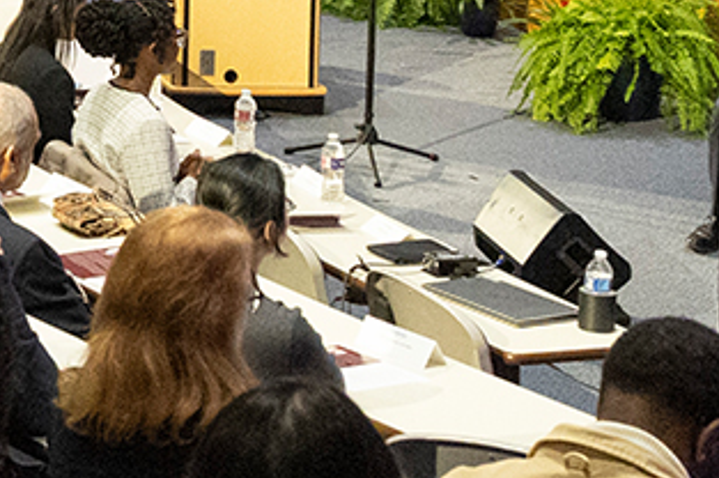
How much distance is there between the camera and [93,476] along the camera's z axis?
5495 millimetres

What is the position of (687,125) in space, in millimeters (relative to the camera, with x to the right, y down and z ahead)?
(1472, -509, 15491)

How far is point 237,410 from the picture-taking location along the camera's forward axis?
3.43m

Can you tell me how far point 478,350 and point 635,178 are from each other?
21.5 feet

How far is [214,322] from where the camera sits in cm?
545

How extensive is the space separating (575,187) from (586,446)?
383 inches

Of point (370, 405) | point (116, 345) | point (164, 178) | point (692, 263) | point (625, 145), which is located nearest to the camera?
point (116, 345)

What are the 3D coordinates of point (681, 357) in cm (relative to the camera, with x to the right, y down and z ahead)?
(46, 17, 494)

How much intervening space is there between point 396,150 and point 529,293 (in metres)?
6.67

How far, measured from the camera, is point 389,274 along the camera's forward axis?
857 cm

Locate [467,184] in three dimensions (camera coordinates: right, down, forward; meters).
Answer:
(0.44, -0.22, 14.10)

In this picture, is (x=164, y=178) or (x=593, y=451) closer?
(x=593, y=451)

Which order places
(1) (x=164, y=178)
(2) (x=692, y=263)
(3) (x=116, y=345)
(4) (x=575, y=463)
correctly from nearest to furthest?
(4) (x=575, y=463) < (3) (x=116, y=345) < (1) (x=164, y=178) < (2) (x=692, y=263)

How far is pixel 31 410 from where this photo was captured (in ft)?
21.4

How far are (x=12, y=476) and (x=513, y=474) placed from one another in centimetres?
158

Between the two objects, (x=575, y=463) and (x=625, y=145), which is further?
(x=625, y=145)

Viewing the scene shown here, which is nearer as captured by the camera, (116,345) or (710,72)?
(116,345)

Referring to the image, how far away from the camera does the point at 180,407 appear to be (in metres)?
5.35

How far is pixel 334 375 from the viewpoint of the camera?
629 cm

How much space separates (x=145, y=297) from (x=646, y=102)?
10721 millimetres

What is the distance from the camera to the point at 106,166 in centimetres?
970

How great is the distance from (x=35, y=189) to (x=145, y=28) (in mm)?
559

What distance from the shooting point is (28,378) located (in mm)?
6462
